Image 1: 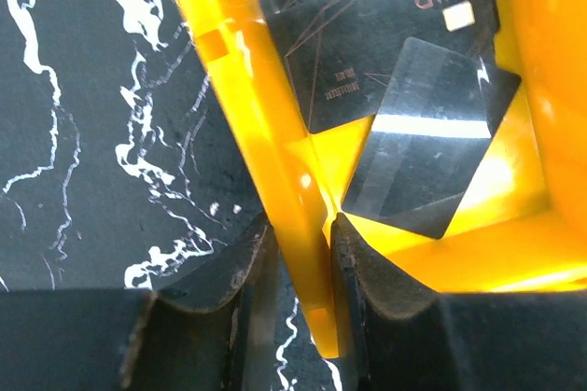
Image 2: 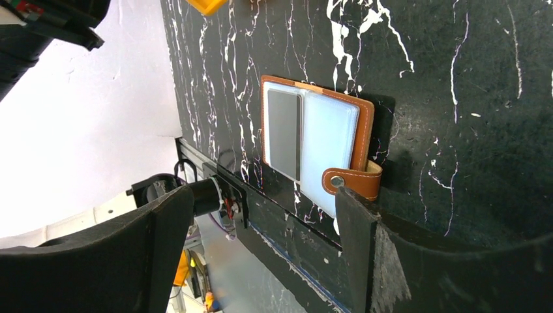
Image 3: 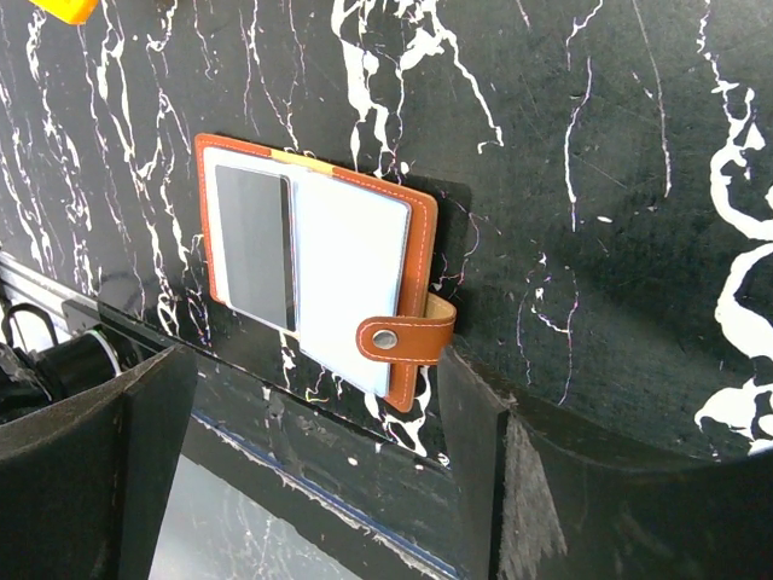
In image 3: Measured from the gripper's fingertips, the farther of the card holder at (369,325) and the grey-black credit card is the grey-black credit card.
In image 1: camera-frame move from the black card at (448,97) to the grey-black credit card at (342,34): 5 centimetres to the left, 2 centimetres up and 1 centimetre back
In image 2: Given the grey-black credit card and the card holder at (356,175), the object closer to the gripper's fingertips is the card holder.
